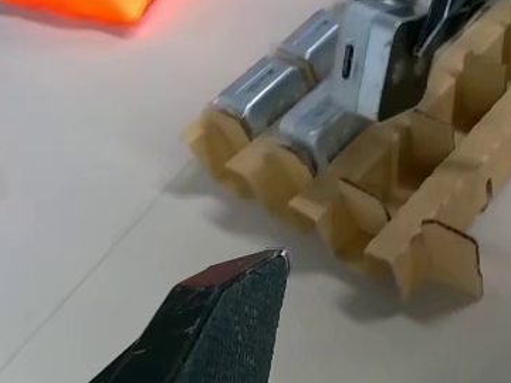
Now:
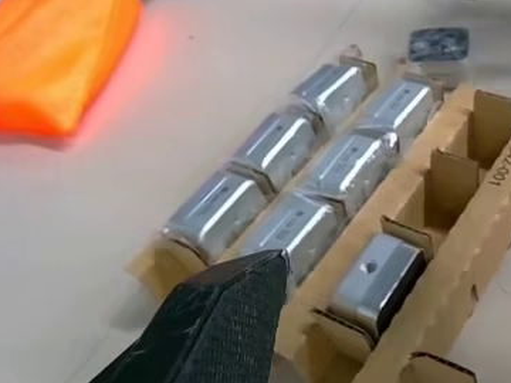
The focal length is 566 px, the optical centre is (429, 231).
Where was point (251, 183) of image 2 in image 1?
[295, 69]
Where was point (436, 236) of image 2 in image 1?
[460, 133]
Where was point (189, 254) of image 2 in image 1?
[235, 125]
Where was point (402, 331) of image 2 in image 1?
[418, 206]
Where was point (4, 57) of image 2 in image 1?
out of view
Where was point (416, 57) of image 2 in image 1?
out of view
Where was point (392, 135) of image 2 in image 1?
hidden
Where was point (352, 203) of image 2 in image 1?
hidden
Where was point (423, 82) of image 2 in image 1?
out of view
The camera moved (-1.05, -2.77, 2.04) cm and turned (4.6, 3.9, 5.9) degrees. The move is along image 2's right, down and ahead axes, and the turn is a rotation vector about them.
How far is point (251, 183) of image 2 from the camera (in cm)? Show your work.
Same point in image 1: (295, 69)
Lens distortion: small
Without the rotation = (295, 69) rotated by (-4.6, -3.9, -5.9) degrees = (243, 131)
Parallax in y = 131 - 183 = -52 px
Pixels from centre = 131 - 231 = -100 px
Depth = (focal length * move down - pixels from centre * move ahead) / parallax = (566 * (-2.77) - (-100) * 2.04) / (-52) = (-1567.82 - (-204)) / (-52) = -1363.82 / (-52) = 26.2 cm
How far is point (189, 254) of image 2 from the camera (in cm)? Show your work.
Same point in image 1: (235, 125)
Lens distortion: small
Without the rotation = (235, 125) rotated by (-4.6, -3.9, -5.9) degrees = (185, 192)
Parallax in y = 192 - 254 = -62 px
Pixels from centre = 192 - 231 = -39 px
Depth = (focal length * move down - pixels from centre * move ahead) / parallax = (566 * (-2.77) - (-39) * 2.04) / (-62) = (-1567.82 - (-79.56)) / (-62) = -1488.26 / (-62) = 24.0 cm
